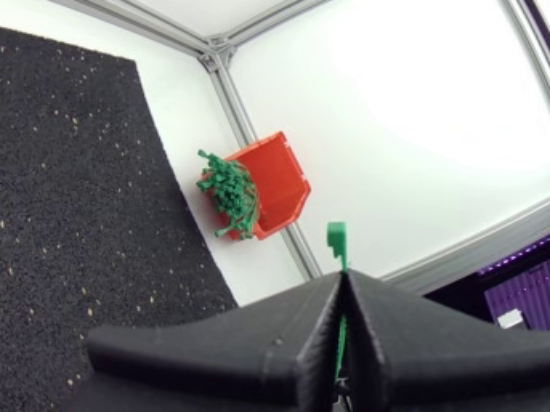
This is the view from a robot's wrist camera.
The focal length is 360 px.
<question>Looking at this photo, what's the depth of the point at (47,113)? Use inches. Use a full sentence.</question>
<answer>The depth of the point at (47,113) is 12.8 inches.</answer>
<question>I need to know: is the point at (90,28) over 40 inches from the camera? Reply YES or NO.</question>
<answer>NO.</answer>
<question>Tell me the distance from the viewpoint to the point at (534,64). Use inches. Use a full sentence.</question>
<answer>The point at (534,64) sits 26.5 inches from the camera.</answer>
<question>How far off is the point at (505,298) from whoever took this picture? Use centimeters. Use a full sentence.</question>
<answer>In this image, the depth of the point at (505,298) is roughly 234.4 centimeters.</answer>
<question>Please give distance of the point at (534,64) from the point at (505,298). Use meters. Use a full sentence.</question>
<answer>Taking depth into account, the point at (534,64) and the point at (505,298) are 2.301 meters apart.</answer>
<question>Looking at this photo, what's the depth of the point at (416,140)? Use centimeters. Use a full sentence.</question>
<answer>The point at (416,140) is at a depth of 79.5 centimeters.</answer>
